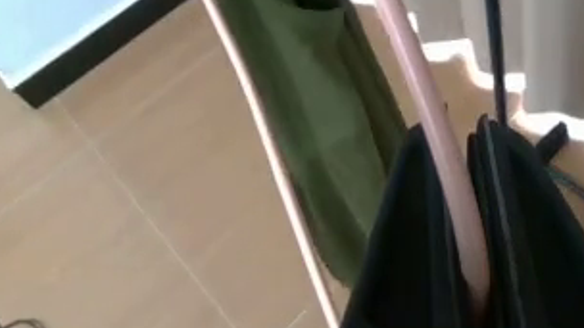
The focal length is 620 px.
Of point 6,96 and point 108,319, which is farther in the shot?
point 6,96

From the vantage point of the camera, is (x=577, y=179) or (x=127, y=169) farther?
(x=127, y=169)

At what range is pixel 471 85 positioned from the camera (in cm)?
150.4

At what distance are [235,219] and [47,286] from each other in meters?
0.460

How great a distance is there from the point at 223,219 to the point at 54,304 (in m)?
0.417

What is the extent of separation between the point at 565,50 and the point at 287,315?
77.3 centimetres

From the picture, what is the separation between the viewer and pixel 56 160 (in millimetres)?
1787

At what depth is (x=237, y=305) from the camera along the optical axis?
1366 mm

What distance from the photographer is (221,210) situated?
151.6 centimetres

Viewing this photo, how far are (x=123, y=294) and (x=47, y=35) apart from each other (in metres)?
0.754

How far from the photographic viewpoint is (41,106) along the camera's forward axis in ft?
6.325

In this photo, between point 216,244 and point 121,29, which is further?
point 121,29

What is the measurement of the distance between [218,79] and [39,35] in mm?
465

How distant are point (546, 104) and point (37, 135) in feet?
4.439

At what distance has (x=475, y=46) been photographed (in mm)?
1420

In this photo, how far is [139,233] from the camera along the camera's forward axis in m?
1.562

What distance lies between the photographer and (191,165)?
1625 mm

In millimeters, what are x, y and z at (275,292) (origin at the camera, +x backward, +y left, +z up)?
(-1350, 27, -272)

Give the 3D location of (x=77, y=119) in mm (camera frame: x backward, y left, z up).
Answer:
(-1848, 564, 119)

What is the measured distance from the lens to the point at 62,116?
187.7cm

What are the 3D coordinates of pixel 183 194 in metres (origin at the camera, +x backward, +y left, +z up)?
(-1.581, 0.247, -0.075)
